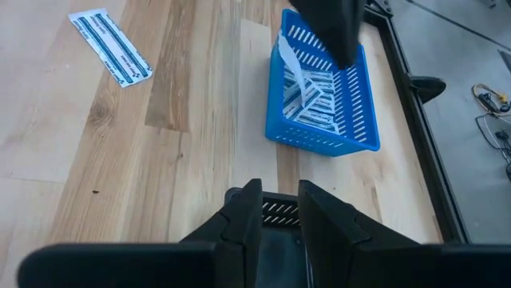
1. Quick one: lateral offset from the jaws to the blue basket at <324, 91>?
right by 7.7 cm
